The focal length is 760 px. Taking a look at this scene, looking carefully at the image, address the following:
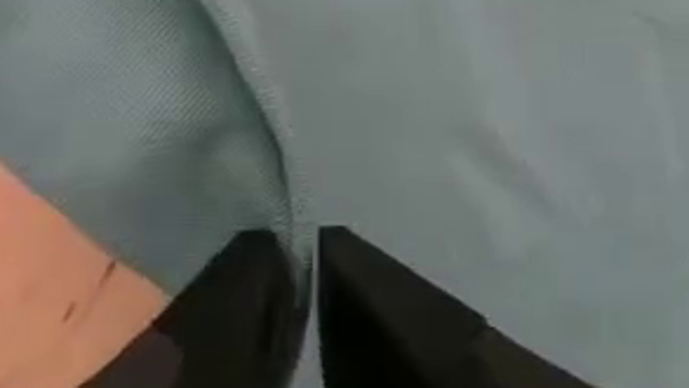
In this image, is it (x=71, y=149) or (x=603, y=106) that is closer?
(x=71, y=149)

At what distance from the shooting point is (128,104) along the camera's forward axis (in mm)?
125

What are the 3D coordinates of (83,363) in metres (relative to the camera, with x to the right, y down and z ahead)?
(-0.051, 0.033, 0.145)

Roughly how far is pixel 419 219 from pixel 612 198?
0.039 metres

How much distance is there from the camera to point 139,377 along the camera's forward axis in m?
0.063

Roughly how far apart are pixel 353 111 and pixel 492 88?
29 mm

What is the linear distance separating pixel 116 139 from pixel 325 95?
0.146 ft

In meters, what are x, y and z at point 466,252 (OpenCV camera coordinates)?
(0.023, 0.011, 0.155)

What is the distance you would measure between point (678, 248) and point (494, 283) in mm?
38

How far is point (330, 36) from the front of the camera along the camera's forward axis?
15.3cm

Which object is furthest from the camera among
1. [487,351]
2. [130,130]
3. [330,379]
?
[130,130]

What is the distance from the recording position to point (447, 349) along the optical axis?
7.3 centimetres

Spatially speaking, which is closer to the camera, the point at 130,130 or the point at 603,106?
the point at 130,130

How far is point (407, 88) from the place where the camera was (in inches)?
6.09

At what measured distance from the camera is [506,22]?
0.161 m

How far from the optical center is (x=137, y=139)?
0.125m

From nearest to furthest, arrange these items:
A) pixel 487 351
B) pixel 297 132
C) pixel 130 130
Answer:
pixel 487 351, pixel 130 130, pixel 297 132

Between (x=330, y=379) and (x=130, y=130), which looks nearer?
(x=330, y=379)

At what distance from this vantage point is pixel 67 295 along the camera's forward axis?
0.146 m

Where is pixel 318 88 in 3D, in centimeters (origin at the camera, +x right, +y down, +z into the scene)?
(-0.6, -2.1, 15.1)

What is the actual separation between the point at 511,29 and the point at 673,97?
1.42 inches

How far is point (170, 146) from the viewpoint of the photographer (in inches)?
4.96
